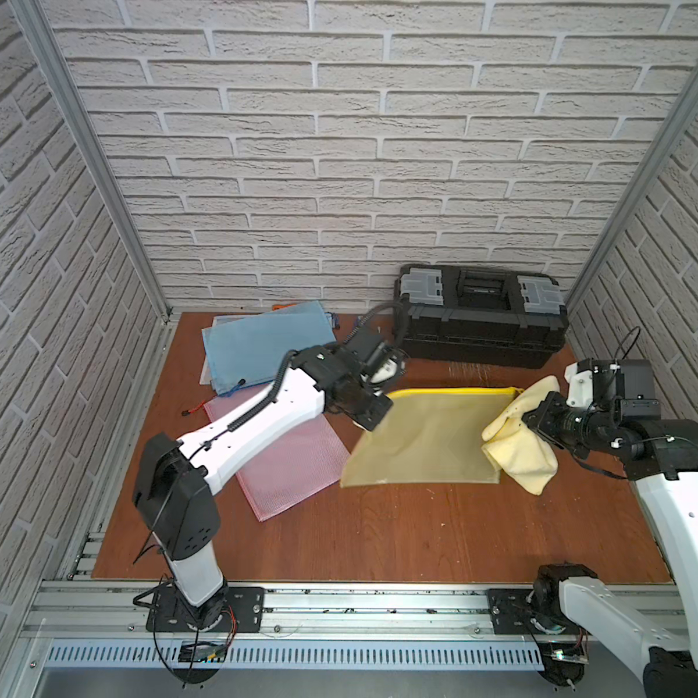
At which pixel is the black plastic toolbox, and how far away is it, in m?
(488, 316), 0.990 m
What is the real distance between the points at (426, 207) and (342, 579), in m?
0.835
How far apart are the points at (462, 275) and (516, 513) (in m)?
0.545
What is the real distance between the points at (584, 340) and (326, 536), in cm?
88.9
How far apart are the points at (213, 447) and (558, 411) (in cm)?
49.4
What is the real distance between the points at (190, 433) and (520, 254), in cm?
98.4
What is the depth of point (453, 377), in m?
1.085
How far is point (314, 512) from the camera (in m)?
0.870
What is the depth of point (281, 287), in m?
1.211
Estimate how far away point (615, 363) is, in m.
0.532
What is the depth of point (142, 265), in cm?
111.0
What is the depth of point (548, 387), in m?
0.751
